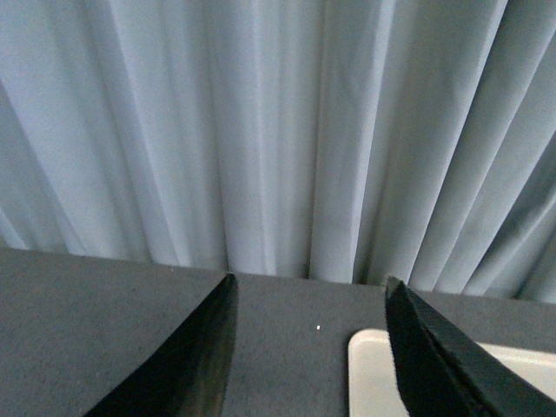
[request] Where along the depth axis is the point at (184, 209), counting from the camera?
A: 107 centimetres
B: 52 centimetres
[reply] B
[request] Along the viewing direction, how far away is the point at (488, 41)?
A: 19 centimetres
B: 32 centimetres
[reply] B
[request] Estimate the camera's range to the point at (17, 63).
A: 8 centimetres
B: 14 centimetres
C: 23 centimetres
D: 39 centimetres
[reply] D
